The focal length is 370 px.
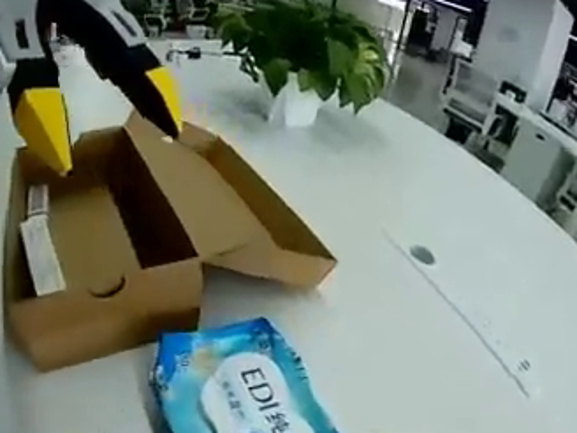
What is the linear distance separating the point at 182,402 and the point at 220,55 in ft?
4.65

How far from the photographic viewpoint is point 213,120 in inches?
30.06

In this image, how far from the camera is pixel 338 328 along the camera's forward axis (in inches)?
14.45

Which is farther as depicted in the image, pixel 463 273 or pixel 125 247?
pixel 463 273

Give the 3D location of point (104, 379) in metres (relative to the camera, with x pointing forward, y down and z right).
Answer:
(0.261, 0.134, -0.153)

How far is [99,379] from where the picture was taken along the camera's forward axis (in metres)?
0.26

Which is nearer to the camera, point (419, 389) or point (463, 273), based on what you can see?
point (419, 389)

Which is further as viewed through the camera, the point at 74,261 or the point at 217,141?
the point at 217,141

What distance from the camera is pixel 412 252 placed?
1.664 ft

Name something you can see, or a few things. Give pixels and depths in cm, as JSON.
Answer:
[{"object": "table", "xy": [493, 414], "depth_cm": 31.0}, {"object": "box", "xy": [127, 249], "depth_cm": 39.1}, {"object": "wipes pack", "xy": [255, 430], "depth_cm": 22.4}]

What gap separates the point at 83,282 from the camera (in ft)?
1.11

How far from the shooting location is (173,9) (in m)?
5.11

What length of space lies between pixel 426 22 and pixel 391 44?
30.27 inches

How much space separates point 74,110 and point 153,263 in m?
0.58

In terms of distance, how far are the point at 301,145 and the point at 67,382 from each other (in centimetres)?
59.4

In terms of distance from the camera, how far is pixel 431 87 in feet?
16.23

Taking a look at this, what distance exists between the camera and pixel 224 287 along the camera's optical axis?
379 mm

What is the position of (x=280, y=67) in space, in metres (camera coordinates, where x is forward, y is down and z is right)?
(0.646, -0.275, -0.006)
